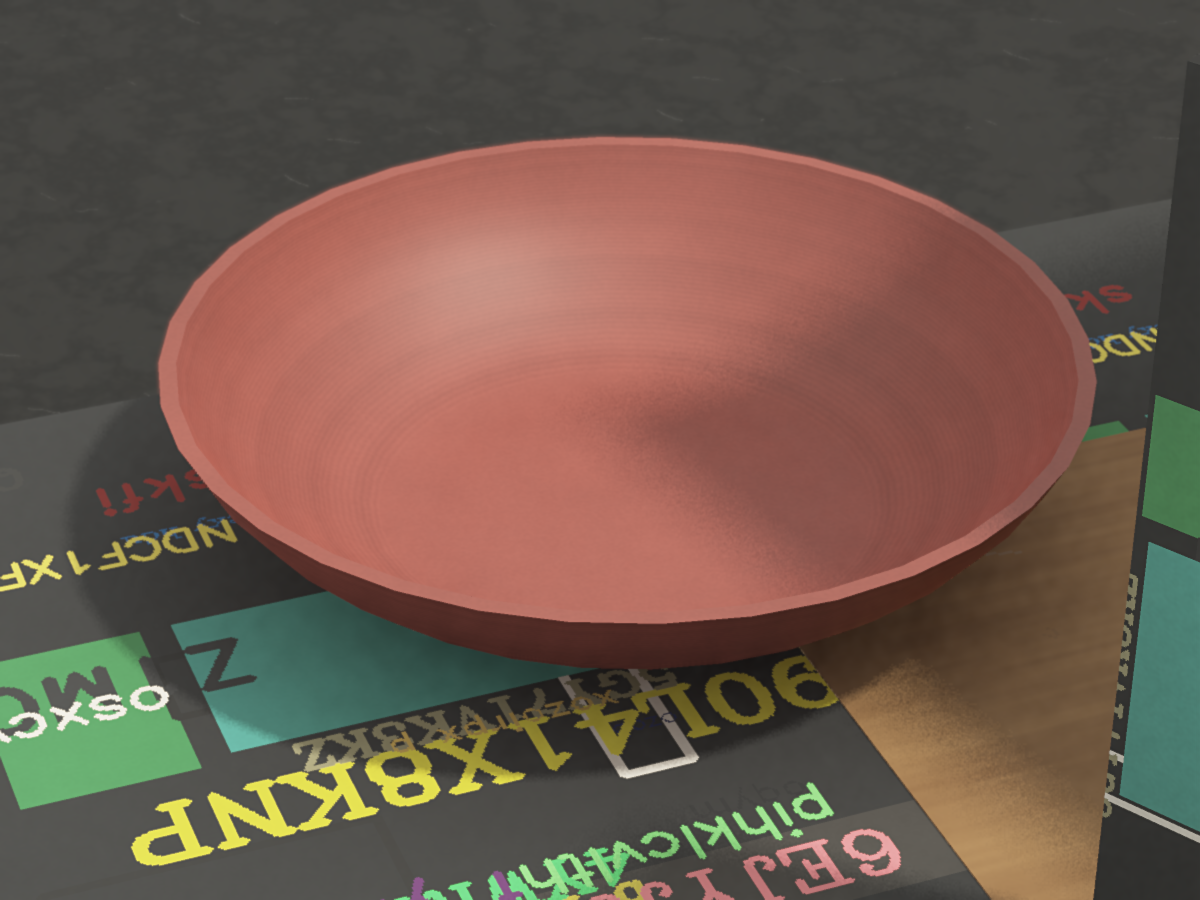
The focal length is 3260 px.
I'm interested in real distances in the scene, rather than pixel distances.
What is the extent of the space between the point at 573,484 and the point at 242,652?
2.77 inches

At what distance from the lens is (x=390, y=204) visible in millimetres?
608

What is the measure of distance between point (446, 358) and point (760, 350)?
0.06 m

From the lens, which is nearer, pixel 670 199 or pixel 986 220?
pixel 670 199

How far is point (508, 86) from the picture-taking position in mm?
2639

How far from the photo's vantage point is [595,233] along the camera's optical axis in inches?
24.40

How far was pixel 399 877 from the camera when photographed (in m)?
0.49

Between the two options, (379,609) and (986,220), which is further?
(986,220)

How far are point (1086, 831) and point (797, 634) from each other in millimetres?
54

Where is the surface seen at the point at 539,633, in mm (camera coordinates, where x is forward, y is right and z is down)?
(495, -9, 28)

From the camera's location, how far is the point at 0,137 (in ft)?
8.40

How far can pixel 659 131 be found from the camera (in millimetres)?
2574

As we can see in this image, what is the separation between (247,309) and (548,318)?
0.06 metres

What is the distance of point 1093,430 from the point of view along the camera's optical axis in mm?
600

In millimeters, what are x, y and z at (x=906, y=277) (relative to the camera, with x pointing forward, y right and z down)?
(601, 56, -32)

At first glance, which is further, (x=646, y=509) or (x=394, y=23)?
(x=394, y=23)

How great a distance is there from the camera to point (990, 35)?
2.72 m
